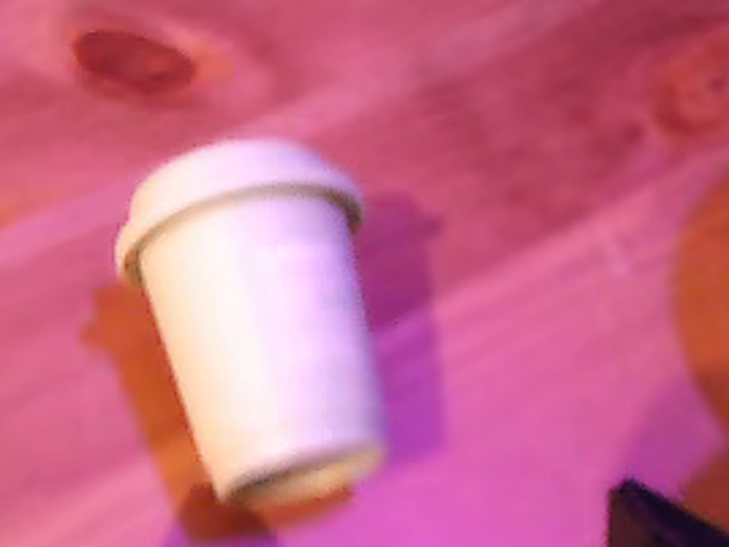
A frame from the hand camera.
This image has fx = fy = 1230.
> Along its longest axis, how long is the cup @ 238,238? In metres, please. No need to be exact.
About 0.05 m, I think.
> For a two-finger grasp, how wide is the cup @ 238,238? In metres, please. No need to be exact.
About 0.03 m, judging by the image.
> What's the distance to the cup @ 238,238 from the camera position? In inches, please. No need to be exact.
That's 6 in.
